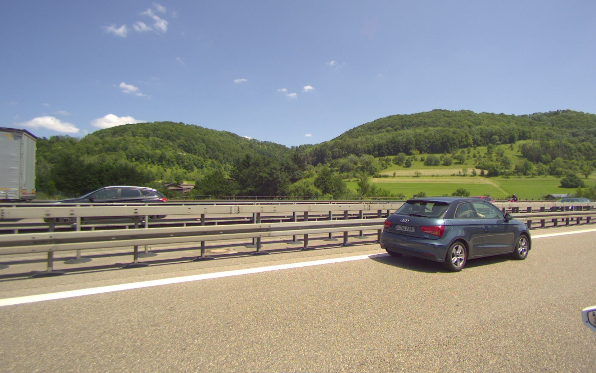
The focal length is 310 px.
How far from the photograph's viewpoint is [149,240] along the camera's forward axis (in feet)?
19.2

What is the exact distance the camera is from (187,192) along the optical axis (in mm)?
14070

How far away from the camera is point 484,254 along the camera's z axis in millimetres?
7188

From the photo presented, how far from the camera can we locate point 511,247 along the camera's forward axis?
6.98 meters

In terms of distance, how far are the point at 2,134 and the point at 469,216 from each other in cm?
1817

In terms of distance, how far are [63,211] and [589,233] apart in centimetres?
1656

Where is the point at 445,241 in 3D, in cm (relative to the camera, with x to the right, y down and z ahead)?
(272, 95, 574)

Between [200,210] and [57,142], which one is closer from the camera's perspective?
[200,210]

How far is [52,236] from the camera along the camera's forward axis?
511 centimetres

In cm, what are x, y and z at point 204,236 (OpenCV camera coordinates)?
(-201, 96, 637)

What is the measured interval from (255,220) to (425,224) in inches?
184

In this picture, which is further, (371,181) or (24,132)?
(371,181)

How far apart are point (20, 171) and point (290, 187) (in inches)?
2345

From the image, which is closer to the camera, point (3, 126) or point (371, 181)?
point (3, 126)

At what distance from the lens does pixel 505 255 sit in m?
6.96

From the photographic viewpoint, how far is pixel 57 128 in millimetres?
14298

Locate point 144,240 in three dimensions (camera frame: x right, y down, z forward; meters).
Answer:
(-2.94, 0.93, 5.79)

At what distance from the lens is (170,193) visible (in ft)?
44.9

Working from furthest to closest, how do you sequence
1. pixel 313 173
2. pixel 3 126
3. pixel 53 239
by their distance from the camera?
pixel 313 173, pixel 3 126, pixel 53 239

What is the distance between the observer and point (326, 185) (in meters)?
72.9

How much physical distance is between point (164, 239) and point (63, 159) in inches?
483

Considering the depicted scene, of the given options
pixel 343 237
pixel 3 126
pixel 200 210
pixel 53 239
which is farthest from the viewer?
pixel 3 126

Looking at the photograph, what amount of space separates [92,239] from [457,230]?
672cm
